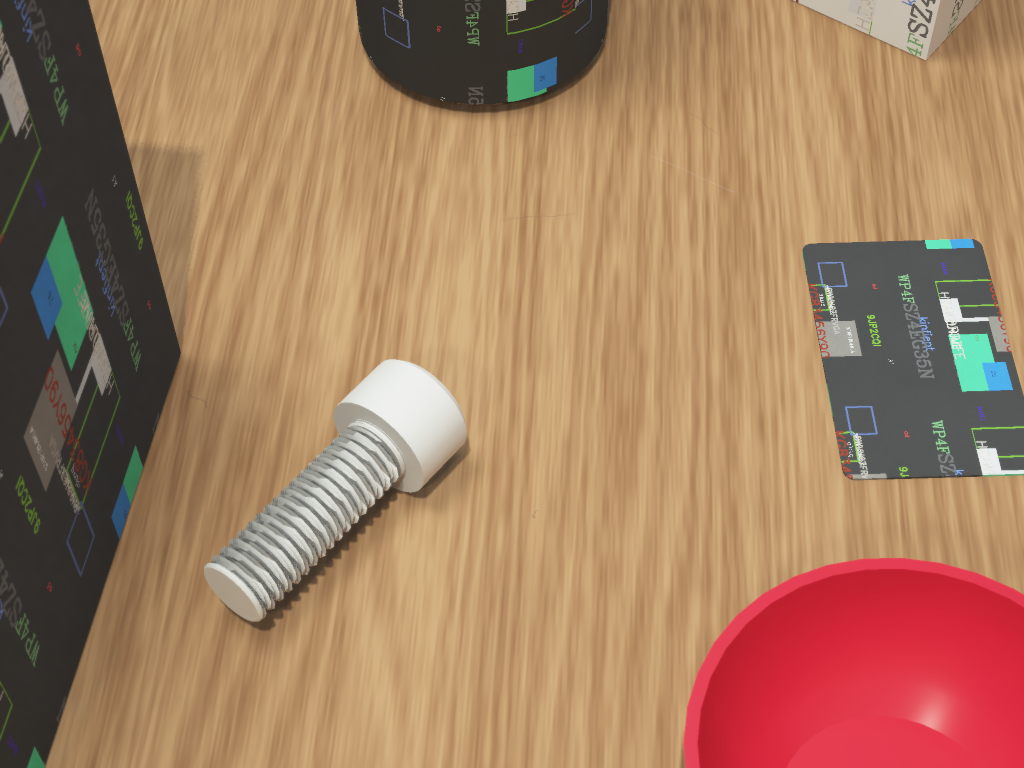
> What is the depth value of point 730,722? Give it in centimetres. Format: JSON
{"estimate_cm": 38.6}
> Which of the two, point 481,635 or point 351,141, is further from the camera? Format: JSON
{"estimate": "point 351,141"}
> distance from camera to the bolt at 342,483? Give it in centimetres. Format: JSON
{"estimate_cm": 42.4}
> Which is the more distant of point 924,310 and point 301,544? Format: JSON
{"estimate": "point 924,310"}
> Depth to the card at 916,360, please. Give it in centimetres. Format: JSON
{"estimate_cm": 47.5}
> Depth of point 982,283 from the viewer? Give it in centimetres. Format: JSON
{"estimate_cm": 49.2}
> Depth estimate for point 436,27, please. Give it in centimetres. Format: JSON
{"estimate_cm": 51.2}
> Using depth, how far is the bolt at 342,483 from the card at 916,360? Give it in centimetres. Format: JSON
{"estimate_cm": 16.9}
